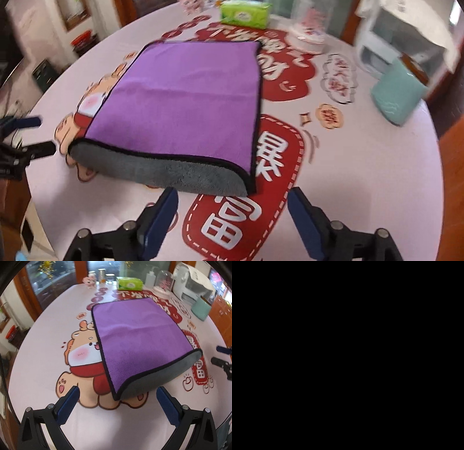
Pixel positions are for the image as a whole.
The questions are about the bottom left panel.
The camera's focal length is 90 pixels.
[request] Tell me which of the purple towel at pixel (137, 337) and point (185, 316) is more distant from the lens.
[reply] That's point (185, 316).
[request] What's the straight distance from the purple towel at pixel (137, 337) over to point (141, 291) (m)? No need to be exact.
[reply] Roughly 0.38 m in a straight line.
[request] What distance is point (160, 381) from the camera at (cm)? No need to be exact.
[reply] 17 cm, roughly.
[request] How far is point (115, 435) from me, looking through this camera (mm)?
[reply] 132 mm, roughly.
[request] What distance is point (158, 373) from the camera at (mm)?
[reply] 172 mm.
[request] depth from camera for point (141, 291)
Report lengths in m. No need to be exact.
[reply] I'd say 0.42 m.
